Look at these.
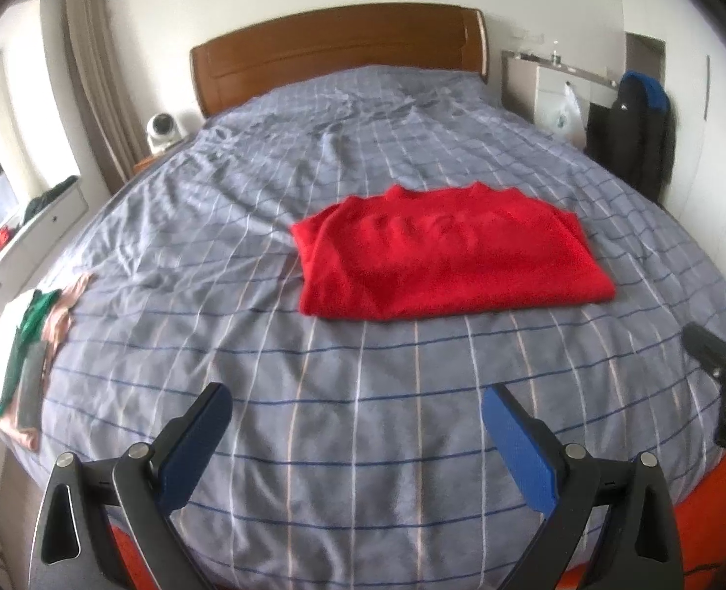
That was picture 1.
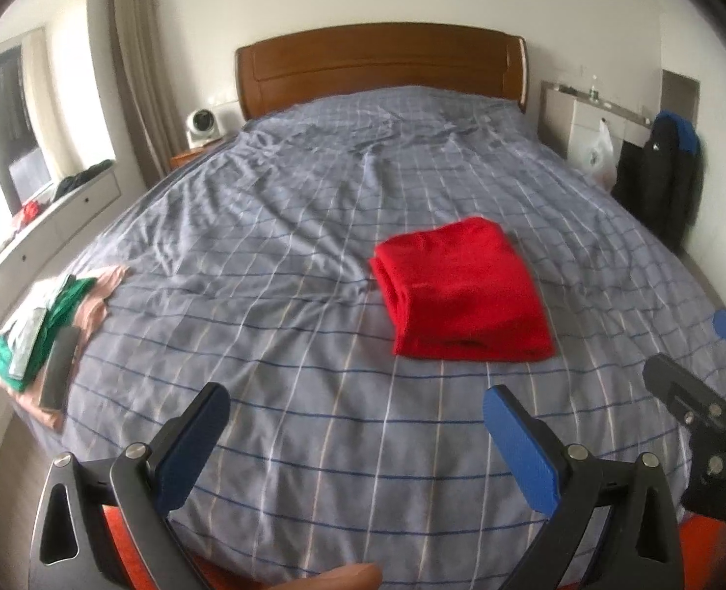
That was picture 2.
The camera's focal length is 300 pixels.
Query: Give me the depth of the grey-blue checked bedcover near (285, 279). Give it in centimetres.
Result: It's 42.6 cm away.
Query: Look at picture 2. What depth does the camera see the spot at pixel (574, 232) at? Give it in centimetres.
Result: Looks like 47.9 cm.
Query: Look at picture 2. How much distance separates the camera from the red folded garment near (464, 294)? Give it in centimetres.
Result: The camera is 32.8 cm from the red folded garment near (464, 294).
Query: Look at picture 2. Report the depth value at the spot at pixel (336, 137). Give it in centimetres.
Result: Around 108.2 cm.
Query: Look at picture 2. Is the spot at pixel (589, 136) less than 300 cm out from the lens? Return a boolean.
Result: true
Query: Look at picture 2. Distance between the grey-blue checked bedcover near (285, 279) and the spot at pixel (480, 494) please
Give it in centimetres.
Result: My estimate is 36.3 cm.
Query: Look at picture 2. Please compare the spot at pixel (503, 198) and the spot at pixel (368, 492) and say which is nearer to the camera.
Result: Looks like the spot at pixel (368, 492).
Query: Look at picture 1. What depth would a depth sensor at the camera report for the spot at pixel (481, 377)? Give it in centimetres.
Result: 23.3 cm from the camera.
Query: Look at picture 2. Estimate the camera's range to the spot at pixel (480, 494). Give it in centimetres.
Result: Around 20.7 cm.
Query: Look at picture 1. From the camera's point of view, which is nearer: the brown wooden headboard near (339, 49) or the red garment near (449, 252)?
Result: The nearer one is the red garment.
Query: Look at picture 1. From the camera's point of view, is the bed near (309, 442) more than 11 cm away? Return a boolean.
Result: true
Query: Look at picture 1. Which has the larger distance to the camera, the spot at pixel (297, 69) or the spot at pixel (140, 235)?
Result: I'd go with the spot at pixel (297, 69).
